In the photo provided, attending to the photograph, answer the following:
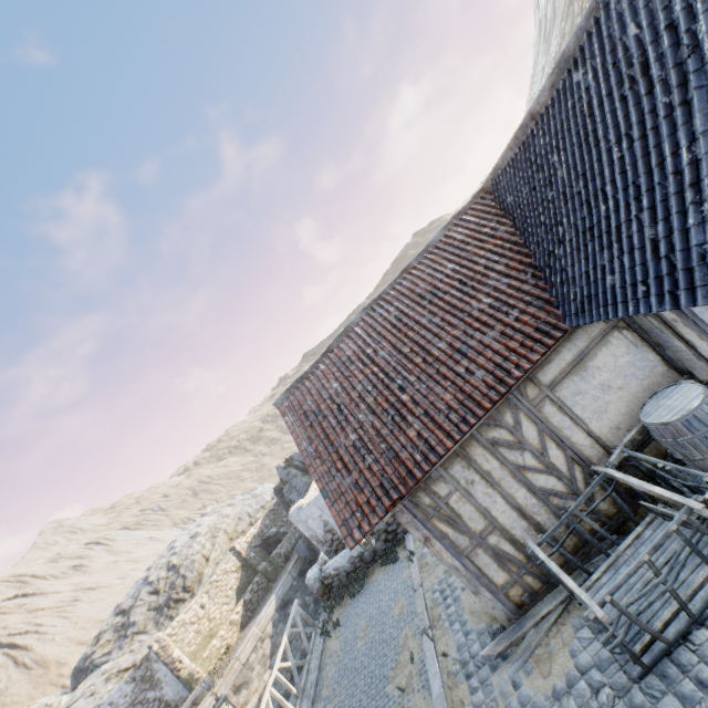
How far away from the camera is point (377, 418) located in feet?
23.9

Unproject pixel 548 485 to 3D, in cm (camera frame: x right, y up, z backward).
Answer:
(335, -227, -612)

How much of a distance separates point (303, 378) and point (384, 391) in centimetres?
262

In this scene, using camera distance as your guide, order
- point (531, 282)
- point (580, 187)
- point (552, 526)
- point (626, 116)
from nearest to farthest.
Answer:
point (626, 116)
point (580, 187)
point (552, 526)
point (531, 282)

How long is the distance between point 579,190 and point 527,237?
6.19 feet

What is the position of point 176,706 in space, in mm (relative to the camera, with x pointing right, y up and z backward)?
(-8354, -16578, -16656)

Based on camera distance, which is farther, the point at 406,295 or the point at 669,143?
the point at 406,295

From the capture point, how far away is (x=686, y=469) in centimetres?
463

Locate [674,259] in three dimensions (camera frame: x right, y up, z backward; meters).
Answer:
(3.46, 1.02, -3.83)

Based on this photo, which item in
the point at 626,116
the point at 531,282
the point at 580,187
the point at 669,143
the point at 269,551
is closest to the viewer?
the point at 669,143

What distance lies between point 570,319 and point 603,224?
5.27 ft

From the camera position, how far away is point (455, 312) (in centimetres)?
750

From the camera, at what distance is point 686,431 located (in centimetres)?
509

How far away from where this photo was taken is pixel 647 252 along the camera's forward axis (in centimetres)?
420

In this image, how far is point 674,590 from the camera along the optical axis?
4.16 m

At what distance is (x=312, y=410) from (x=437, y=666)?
217 inches

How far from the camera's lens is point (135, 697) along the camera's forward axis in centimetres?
1659

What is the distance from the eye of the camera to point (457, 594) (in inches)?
310

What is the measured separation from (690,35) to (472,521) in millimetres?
6664

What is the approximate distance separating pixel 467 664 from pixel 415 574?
11.4 ft

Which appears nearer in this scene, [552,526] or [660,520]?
[660,520]

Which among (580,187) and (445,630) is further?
(445,630)

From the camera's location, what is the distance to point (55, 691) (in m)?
35.2
